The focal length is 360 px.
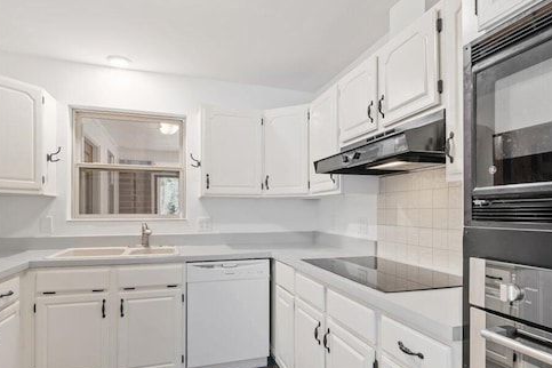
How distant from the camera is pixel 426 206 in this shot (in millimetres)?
1975

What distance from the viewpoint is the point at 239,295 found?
264cm

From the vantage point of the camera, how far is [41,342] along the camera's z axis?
7.47 feet

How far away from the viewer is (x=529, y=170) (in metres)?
0.82

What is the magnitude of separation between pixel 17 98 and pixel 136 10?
1.07 m

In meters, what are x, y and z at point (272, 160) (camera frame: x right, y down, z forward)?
(-0.02, -0.19, 3.06)

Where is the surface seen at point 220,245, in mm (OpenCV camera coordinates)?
(-497, 553, 3231)

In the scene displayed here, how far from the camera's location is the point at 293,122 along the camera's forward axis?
2995mm

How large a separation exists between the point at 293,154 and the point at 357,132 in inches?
37.6

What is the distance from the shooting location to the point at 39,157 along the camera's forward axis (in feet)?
8.77

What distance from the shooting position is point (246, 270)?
2.66m

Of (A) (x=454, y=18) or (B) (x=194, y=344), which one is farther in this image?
(B) (x=194, y=344)

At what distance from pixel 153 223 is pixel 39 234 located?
0.83 metres

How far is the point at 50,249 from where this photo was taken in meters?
2.86

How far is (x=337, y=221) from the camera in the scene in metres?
3.10

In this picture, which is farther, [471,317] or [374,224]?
[374,224]

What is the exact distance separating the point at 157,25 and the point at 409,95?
5.54 feet

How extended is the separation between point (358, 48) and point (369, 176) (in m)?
0.98

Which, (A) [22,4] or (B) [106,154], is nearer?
(A) [22,4]

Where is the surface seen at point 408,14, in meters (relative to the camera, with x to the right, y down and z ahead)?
(0.72, -0.91, 1.97)

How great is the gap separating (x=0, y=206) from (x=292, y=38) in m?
2.50

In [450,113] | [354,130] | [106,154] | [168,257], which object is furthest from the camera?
[106,154]

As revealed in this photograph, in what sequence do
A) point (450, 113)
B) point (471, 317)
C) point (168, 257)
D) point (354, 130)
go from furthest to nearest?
point (168, 257) → point (354, 130) → point (450, 113) → point (471, 317)
